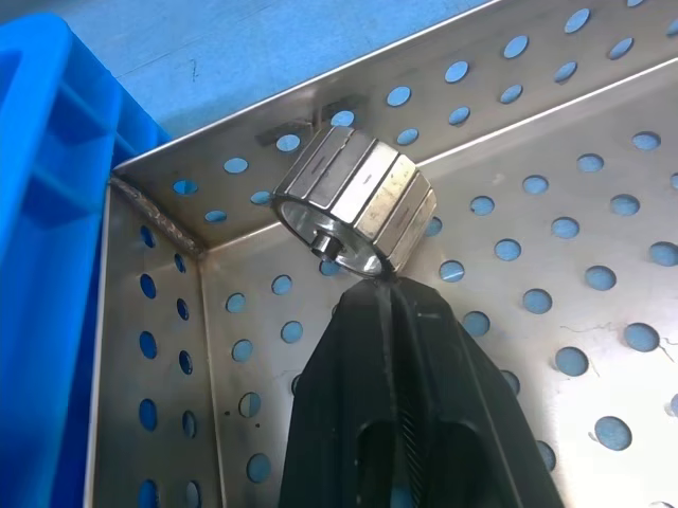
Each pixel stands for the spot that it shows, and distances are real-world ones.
pixel <180, 251> to pixel <650, 249> straight line	12.6 cm.
far object pixel <144, 468> vs pixel <570, 92>	Pixel <570, 92>.
camera range to pixel <650, 249>	10.1 cm.
pixel <180, 251> distance to camera	12.5 cm.
